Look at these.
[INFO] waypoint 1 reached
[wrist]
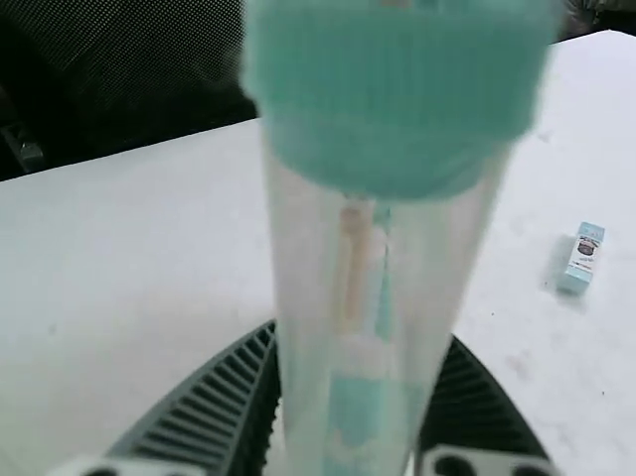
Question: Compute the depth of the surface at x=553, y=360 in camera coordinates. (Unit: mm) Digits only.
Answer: 225

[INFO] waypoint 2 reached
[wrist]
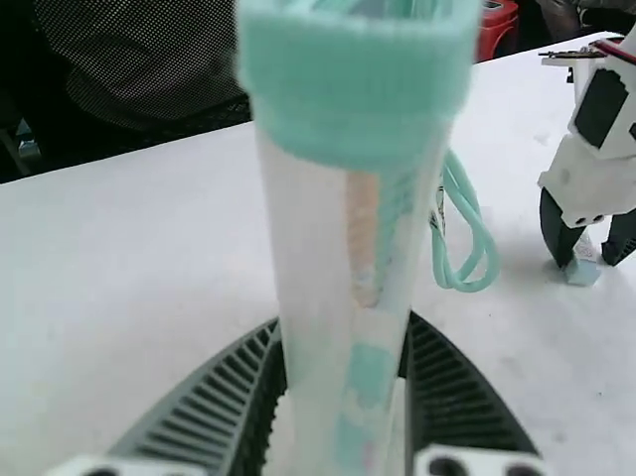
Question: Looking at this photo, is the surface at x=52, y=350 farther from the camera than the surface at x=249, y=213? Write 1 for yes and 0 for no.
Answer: 0

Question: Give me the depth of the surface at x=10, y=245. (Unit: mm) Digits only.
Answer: 334

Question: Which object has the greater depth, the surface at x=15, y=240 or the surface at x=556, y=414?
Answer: surface at x=15, y=240

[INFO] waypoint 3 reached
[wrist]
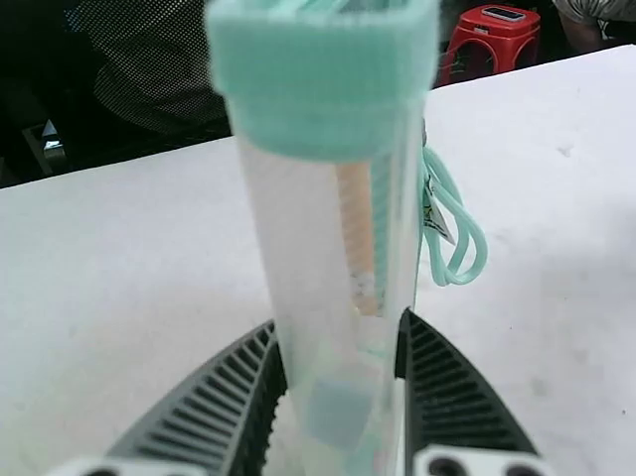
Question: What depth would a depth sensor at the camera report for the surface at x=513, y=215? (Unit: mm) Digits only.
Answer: 307

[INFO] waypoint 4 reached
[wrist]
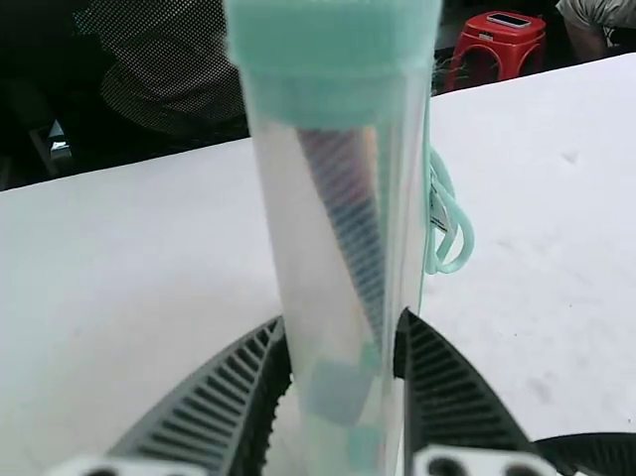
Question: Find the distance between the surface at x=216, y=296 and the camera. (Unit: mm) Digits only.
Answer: 286

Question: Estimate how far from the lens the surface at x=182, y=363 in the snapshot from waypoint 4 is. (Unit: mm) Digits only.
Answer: 252

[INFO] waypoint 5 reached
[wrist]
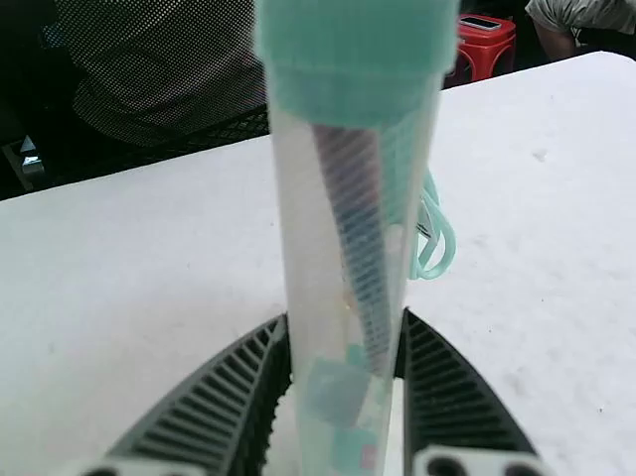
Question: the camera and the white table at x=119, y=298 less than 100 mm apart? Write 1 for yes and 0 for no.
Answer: 0

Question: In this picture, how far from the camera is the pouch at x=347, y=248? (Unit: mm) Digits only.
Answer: 88

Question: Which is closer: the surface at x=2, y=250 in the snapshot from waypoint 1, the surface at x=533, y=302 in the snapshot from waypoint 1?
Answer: surface at x=533, y=302 in the snapshot from waypoint 1

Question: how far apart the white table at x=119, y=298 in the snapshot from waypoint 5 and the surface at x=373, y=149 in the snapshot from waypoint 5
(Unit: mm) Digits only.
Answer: 266

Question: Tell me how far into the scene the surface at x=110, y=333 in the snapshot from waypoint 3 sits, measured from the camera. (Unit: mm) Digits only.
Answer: 270

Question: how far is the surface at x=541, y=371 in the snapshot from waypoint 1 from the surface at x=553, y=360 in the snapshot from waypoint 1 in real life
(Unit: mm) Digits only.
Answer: 10

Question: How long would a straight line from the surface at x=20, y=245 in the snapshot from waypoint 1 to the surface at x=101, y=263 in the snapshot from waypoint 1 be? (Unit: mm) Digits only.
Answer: 76

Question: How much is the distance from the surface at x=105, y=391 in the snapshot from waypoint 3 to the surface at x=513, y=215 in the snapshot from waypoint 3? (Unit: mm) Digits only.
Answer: 273

